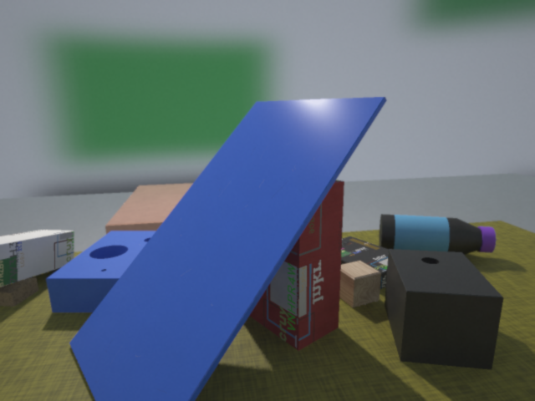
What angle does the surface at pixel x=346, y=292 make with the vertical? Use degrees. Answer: 0
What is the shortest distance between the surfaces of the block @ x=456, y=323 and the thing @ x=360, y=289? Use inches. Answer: 0.3
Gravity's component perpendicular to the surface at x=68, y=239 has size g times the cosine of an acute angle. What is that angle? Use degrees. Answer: 90
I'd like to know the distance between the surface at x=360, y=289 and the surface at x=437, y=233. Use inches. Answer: 5.8
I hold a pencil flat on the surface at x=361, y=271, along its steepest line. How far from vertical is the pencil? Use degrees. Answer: 88
